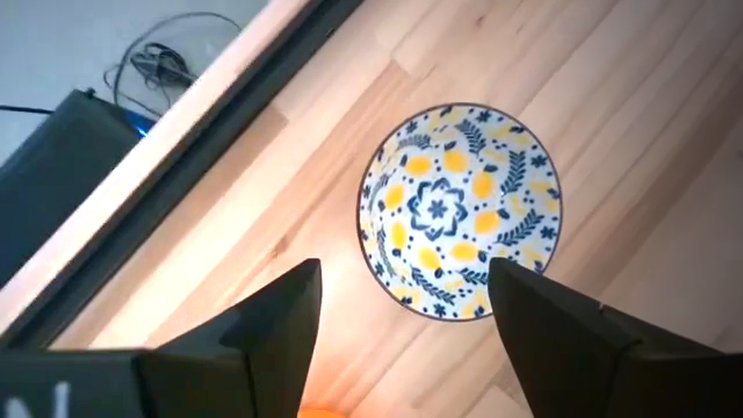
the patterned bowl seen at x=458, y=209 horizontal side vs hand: Right
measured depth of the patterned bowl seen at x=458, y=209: 0.26 m
